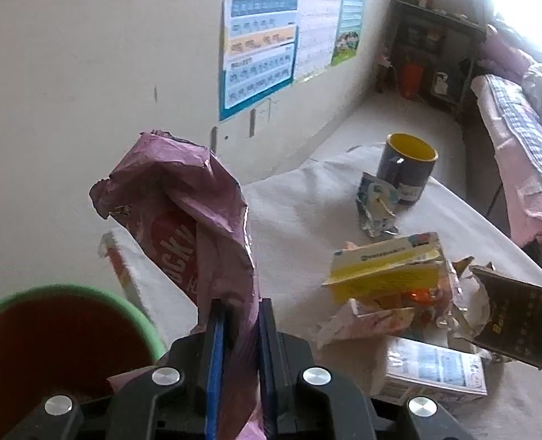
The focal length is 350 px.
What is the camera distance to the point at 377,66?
6.997 feet

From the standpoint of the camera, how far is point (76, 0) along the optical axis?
325 mm

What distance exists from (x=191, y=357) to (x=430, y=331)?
334mm

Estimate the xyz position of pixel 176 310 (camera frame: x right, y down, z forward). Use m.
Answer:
(-0.092, 0.090, 0.322)

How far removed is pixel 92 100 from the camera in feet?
1.409

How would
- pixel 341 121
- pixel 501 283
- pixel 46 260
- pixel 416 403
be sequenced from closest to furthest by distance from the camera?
pixel 416 403
pixel 501 283
pixel 46 260
pixel 341 121

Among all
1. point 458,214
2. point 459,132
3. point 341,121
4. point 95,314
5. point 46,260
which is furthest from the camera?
point 459,132

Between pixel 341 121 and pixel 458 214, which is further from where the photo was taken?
pixel 341 121

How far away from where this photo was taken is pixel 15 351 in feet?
0.924

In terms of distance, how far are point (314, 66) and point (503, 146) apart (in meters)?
0.708

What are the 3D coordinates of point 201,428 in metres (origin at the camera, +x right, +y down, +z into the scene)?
(-0.014, 0.046, 0.065)

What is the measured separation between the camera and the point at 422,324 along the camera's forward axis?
324mm

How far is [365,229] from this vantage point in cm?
44.7

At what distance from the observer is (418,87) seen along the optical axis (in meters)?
2.231

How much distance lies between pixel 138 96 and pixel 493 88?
5.577 ft

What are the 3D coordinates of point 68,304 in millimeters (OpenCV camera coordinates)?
(-198, 84, 290)

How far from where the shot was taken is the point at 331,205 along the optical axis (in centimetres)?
48.2

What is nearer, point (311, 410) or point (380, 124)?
point (311, 410)

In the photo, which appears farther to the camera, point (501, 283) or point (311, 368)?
point (501, 283)

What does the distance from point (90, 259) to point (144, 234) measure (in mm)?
504

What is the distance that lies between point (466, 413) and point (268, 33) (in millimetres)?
870

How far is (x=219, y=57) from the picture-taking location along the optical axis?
2.169ft

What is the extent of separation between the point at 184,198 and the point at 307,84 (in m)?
1.140
